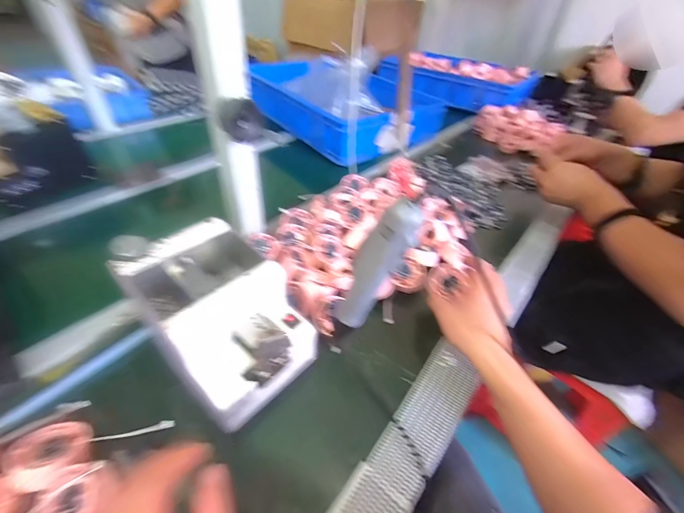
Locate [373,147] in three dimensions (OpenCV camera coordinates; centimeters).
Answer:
(9.1, -31.4, 88.1)

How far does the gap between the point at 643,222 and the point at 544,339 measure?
12.21 inches

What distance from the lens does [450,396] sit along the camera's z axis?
1.224 feet

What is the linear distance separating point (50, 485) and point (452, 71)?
4.958 ft

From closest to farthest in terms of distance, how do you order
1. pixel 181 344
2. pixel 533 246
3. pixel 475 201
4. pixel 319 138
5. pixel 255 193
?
pixel 181 344 < pixel 255 193 < pixel 533 246 < pixel 475 201 < pixel 319 138

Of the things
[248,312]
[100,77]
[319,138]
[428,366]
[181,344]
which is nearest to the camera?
[181,344]

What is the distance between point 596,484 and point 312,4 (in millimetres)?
2012

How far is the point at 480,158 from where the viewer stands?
0.88 m

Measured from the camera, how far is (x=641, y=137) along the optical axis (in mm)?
1053

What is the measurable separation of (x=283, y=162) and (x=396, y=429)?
0.88 meters

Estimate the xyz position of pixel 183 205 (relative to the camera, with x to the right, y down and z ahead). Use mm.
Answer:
(-618, -198, 1198)

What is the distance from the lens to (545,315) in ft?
2.19

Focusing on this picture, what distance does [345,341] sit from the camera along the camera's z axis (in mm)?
419

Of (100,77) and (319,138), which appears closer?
(319,138)

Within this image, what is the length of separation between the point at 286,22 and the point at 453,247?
174.5 cm

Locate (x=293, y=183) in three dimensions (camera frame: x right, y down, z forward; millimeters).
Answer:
(-166, -249, 1048)

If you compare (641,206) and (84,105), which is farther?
(84,105)

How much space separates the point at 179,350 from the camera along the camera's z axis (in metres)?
0.27

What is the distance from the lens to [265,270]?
0.33 m

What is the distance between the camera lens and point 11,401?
34.4 cm

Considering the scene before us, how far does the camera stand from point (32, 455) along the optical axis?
27.6 centimetres

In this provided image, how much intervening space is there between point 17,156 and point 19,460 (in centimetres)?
58.7

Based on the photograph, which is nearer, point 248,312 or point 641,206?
point 248,312
